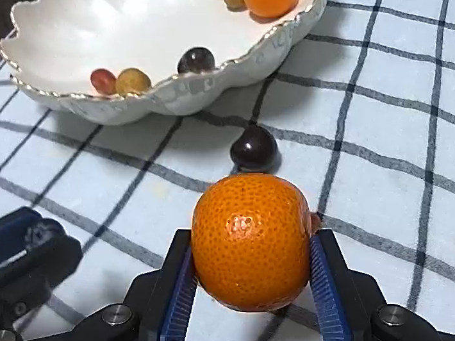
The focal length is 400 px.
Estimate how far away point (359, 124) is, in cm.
25.2
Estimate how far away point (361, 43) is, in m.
0.306
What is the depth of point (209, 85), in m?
0.227
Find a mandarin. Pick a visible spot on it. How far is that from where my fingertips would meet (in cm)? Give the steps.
Where the fingertips would meet: pixel (256, 243), depth ≈ 12.9 cm
Mandarin: pixel (251, 241), depth ≈ 10.3 cm
Ahead = object depth - fingertip depth = 10.3 - 12.9 = -2.6 cm
Right of the fingertips ≈ -0.1 cm
Down from the fingertips ≈ -0.8 cm
Total distance = √(ahead² + right² + down²) = √((-2.6)² + (-0.1)² + (-0.8)²) = 2.7 cm
